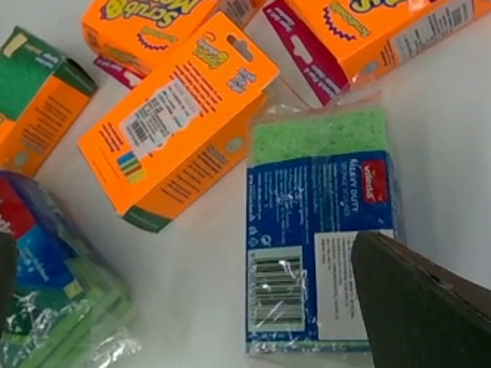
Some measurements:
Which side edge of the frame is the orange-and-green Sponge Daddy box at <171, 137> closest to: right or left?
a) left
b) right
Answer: a) left
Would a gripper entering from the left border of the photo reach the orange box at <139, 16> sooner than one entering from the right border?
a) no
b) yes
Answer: b) yes
